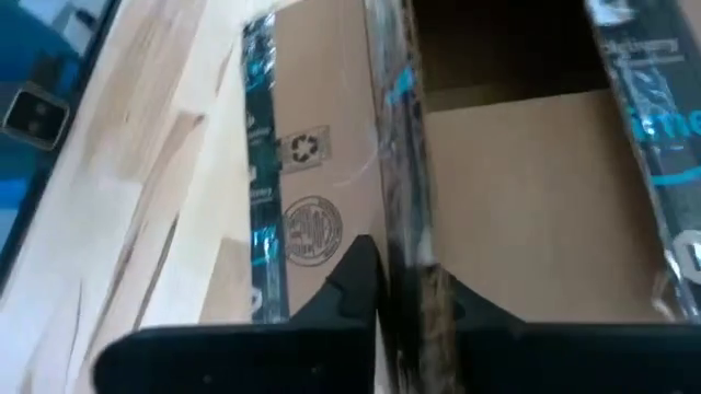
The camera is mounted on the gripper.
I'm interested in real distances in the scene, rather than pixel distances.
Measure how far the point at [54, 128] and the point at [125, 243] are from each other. About 5.2 inches
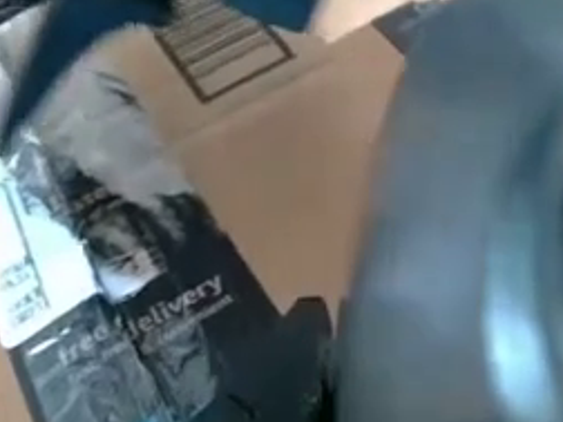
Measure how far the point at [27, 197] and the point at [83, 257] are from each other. About 1.5 inches
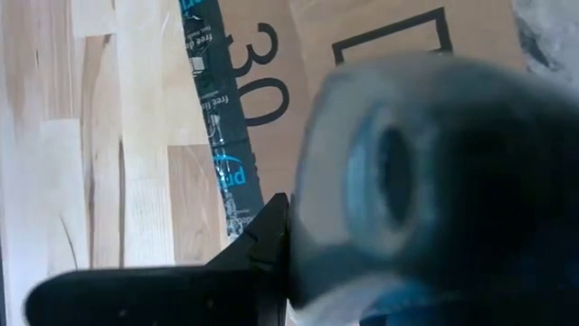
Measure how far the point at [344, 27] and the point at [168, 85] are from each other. About 6.1 inches
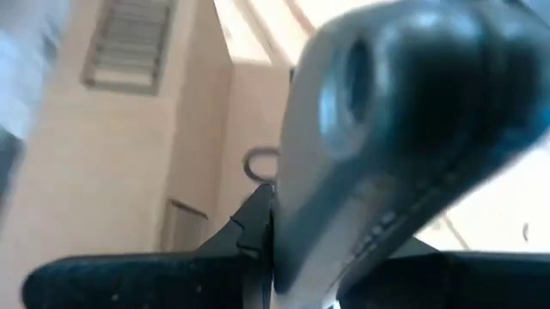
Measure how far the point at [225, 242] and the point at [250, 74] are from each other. About 8.4 inches
